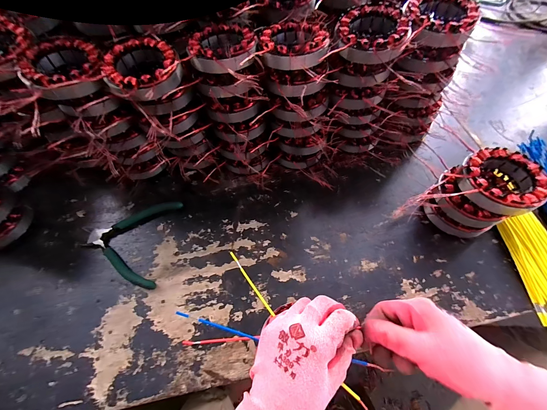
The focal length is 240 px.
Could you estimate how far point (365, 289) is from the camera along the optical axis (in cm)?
31.8

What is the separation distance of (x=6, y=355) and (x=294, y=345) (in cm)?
35.1

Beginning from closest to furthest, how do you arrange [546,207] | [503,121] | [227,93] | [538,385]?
1. [538,385]
2. [227,93]
3. [546,207]
4. [503,121]

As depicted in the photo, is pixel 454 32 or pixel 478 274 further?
pixel 478 274

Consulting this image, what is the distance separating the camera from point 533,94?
1.595ft

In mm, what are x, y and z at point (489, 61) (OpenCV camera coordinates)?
(480, -318, 538)

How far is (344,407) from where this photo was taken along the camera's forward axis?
0.685 meters

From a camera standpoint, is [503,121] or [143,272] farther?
[503,121]

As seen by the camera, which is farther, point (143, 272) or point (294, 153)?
point (294, 153)

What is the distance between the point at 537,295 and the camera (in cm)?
29.9

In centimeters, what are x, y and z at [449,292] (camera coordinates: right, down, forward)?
(22.6, 11.3, 31.2)

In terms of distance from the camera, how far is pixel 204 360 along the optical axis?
28.1 centimetres

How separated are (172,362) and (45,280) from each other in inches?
8.71

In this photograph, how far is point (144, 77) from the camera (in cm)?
27.2

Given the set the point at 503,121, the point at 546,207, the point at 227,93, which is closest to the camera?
the point at 227,93

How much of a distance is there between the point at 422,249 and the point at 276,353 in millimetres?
254

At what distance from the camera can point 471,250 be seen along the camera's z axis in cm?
33.9

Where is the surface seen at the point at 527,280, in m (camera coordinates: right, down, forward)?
(0.325, 0.097, 0.309)

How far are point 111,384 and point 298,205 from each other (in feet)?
1.054

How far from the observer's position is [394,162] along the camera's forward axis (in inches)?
16.72

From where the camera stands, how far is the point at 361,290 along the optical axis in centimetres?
31.7

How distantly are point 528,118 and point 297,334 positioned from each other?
59.3cm

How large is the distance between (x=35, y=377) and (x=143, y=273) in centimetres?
14.9
